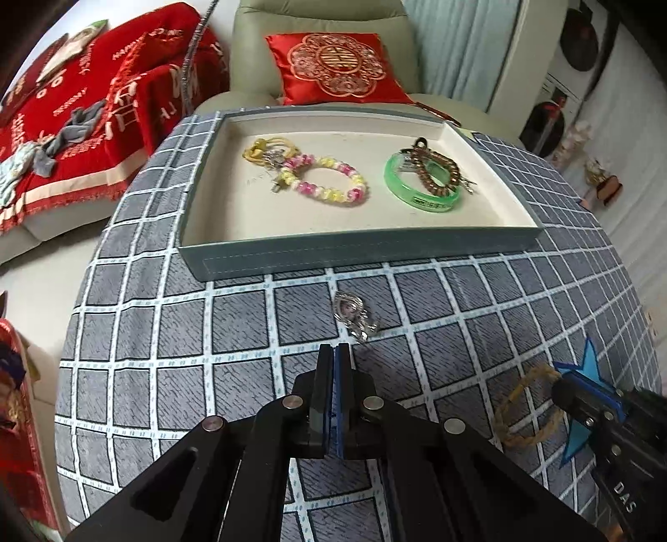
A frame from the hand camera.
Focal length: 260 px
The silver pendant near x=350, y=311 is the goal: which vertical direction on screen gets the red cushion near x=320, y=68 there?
down
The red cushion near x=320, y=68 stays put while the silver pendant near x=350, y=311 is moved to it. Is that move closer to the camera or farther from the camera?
farther
